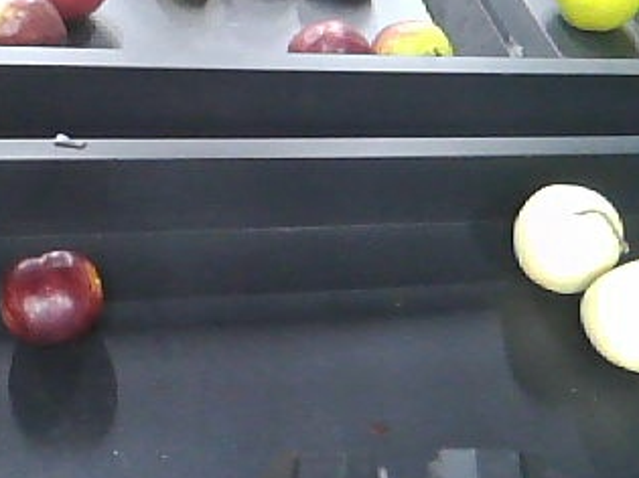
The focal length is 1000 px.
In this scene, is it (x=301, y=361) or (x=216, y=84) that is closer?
(x=301, y=361)

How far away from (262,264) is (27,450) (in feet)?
0.738

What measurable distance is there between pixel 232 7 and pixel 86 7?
6.22 inches

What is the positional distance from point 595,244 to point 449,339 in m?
0.130

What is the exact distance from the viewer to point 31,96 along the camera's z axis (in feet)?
2.654

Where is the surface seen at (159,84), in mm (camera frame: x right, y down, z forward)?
(-128, -125, 823)

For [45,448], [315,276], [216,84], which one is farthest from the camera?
[216,84]

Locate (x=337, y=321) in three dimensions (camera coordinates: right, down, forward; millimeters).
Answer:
(13, 60, 730)

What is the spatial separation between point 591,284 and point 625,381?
77mm

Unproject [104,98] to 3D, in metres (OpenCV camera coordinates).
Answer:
(-0.170, -0.112, 0.822)

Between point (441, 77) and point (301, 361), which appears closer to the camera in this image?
point (301, 361)

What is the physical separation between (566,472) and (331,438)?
0.156 meters

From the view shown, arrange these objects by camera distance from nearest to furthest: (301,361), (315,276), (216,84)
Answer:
(301,361), (315,276), (216,84)

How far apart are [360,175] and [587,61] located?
0.902 feet

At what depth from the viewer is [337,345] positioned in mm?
712

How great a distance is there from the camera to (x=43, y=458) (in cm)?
61.5

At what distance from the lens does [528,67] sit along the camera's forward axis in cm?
88.7

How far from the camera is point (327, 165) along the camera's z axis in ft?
2.517

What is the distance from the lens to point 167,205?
2.509 ft

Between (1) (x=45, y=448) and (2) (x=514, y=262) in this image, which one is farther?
(2) (x=514, y=262)

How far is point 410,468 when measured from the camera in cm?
63.4

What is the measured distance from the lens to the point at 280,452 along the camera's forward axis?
2.091ft

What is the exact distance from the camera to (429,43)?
2.954 ft
